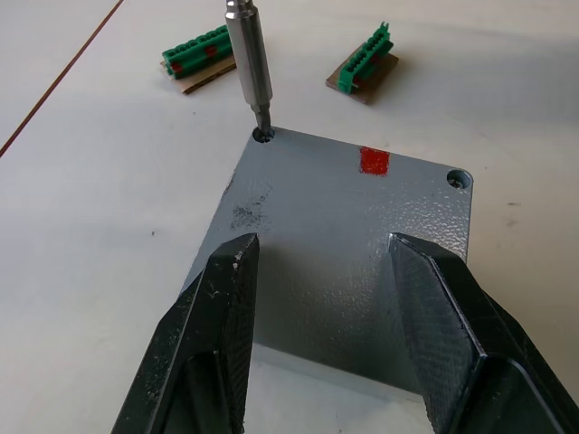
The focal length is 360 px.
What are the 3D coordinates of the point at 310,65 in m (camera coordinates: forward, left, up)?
(0.217, -0.013, 0.093)

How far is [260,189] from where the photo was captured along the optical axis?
0.108 m

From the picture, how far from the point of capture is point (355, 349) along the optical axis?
89mm

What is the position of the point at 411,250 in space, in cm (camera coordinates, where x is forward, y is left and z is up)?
(8.5, -2.9, -0.8)

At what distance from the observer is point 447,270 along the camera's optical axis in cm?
7.2

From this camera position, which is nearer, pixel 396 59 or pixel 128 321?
pixel 128 321

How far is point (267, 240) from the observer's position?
10.2 cm

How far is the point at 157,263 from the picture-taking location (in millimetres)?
158

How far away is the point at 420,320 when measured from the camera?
7.8cm

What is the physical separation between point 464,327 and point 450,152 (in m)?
0.145

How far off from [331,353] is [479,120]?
166 millimetres

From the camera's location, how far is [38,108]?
20.7 cm

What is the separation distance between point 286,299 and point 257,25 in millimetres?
71

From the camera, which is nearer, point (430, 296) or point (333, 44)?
point (430, 296)

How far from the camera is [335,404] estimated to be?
0.428ft

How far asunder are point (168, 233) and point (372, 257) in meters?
0.103

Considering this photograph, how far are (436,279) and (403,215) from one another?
36 mm

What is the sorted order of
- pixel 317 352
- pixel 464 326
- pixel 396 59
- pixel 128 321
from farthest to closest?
pixel 396 59
pixel 128 321
pixel 317 352
pixel 464 326

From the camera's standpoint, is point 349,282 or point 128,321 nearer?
point 349,282

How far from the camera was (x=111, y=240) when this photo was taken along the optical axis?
164 mm

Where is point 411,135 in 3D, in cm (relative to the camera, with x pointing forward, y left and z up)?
(19.1, -6.6, 4.4)

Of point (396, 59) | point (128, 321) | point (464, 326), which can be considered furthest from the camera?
point (396, 59)

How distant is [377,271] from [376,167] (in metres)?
0.034
